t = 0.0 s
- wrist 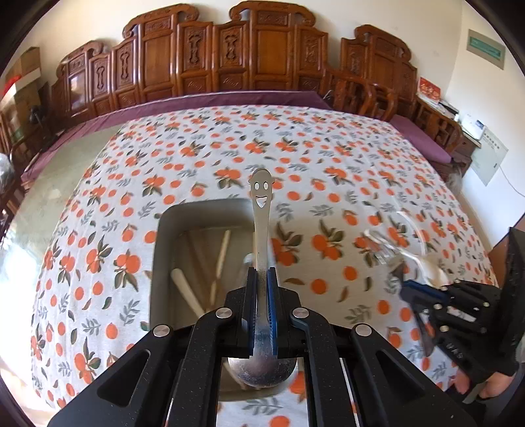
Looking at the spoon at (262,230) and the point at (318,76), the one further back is the point at (318,76).
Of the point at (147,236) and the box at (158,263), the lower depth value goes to the box at (158,263).
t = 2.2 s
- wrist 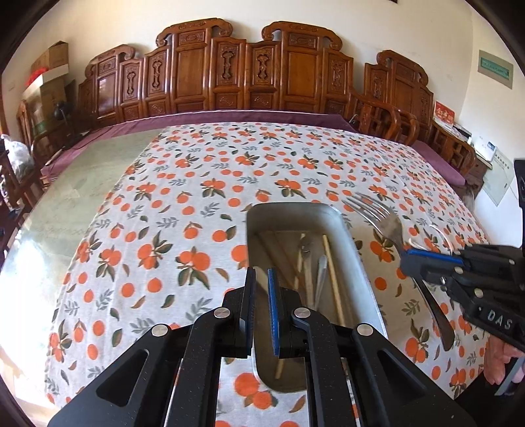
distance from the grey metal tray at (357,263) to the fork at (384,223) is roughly 171 millimetres
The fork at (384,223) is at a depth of 318 millimetres.
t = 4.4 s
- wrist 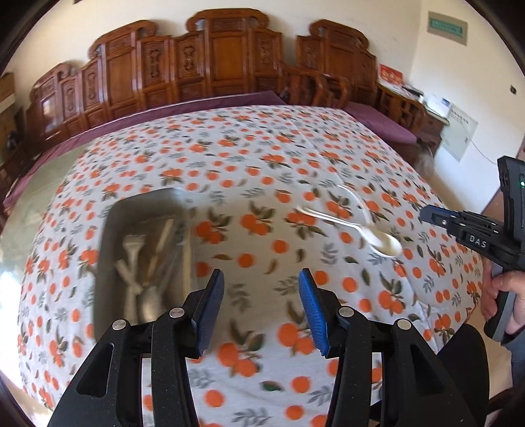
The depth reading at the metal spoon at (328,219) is 302 millimetres.
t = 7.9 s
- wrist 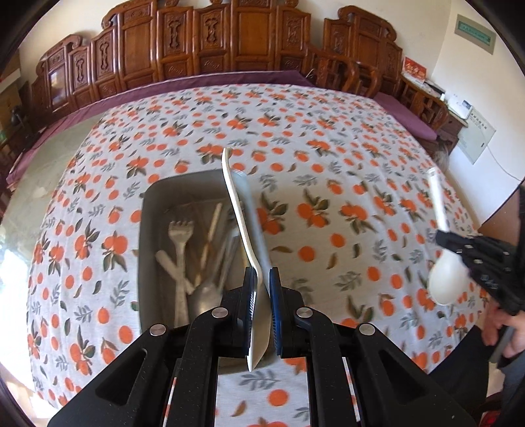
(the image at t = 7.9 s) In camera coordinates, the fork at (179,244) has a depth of 208 millimetres.
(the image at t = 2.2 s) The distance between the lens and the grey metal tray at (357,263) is 201 millimetres.
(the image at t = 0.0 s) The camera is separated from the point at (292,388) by 156 millimetres.
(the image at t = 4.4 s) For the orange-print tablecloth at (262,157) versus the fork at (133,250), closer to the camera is the fork.
